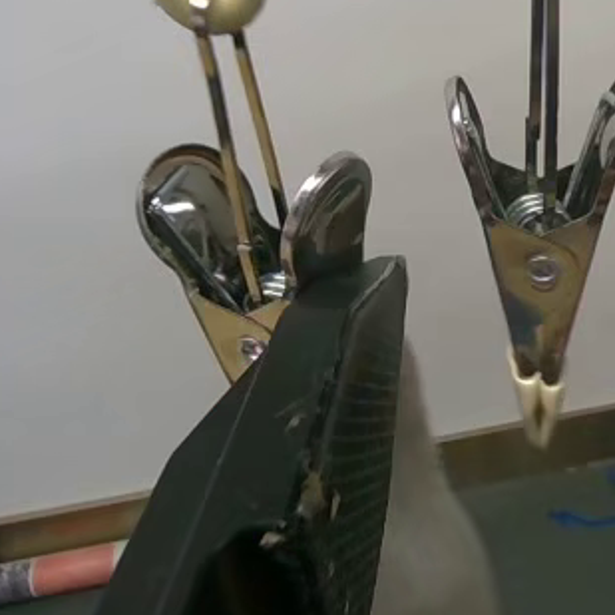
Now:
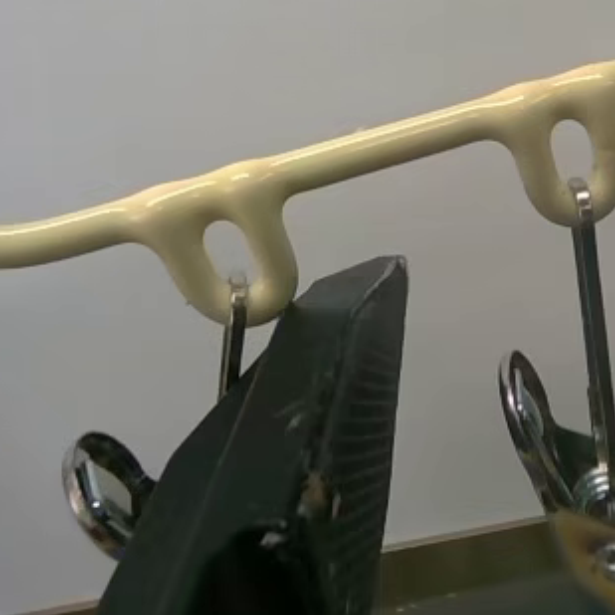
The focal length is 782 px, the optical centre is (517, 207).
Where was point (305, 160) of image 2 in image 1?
moved
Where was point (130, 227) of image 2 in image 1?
moved
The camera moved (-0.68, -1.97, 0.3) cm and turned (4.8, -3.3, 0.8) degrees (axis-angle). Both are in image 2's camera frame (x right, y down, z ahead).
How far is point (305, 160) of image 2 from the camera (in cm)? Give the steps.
In image 1: it moved, so can't triangulate
Depth ≈ 10.6 cm
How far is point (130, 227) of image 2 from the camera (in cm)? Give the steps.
In image 1: it moved, so can't triangulate
Depth ≈ 10.1 cm
